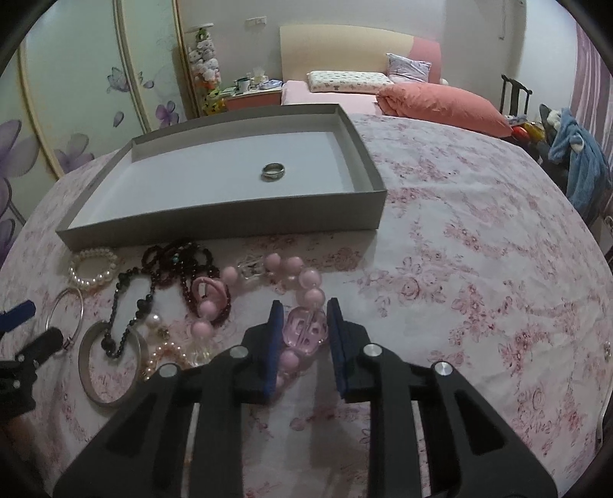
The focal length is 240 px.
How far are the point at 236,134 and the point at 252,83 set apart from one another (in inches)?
73.51

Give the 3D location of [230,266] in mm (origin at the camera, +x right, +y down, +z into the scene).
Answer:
(-50, 11, 154)

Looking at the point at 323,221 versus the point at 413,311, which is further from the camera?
the point at 323,221

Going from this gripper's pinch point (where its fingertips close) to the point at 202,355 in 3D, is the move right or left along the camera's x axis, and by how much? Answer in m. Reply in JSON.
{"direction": "left", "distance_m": 0.059}

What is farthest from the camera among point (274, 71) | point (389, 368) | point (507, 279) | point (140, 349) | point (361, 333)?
point (274, 71)

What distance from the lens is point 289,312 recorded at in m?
0.130

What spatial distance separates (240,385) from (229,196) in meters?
0.173

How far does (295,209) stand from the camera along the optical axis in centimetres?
14.8

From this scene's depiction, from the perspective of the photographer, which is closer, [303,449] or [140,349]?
[303,449]

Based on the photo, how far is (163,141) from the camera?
0.282 metres

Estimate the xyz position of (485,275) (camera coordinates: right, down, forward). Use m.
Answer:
(0.134, 0.019, 0.137)

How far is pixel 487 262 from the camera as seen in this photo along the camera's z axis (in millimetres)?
144

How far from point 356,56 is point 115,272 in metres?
2.246

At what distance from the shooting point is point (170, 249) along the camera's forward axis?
0.523 ft

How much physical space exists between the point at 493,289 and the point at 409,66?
7.333 ft

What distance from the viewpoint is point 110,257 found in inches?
6.16

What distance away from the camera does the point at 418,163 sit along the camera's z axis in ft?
0.762

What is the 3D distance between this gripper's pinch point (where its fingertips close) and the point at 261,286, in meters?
0.034

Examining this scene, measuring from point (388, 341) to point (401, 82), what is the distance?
2.122m

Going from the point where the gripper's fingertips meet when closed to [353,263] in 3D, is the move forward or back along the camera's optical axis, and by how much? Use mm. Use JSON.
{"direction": "forward", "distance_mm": 22}

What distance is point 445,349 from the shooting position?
0.357 feet

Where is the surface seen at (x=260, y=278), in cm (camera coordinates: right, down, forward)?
(-2.8, 1.8, 14.6)

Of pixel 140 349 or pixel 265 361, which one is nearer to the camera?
pixel 265 361

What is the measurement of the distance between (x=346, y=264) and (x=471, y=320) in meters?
0.092

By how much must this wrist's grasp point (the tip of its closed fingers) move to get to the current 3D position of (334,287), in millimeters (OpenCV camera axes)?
(17, -14, 12)

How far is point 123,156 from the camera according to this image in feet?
0.853

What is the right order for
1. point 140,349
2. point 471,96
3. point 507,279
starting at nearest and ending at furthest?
point 140,349 → point 507,279 → point 471,96
